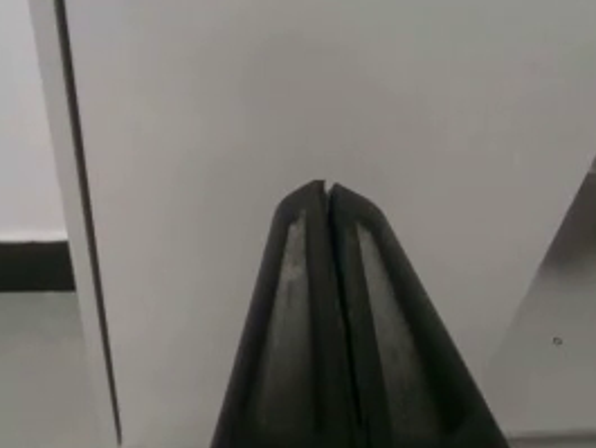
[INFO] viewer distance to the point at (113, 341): 0.436 m.
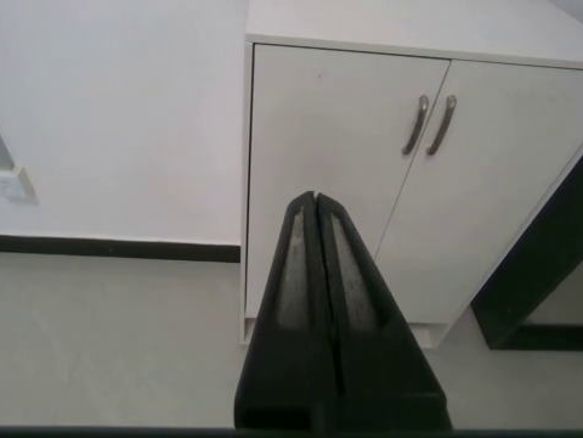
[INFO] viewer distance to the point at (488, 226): 0.798 m.
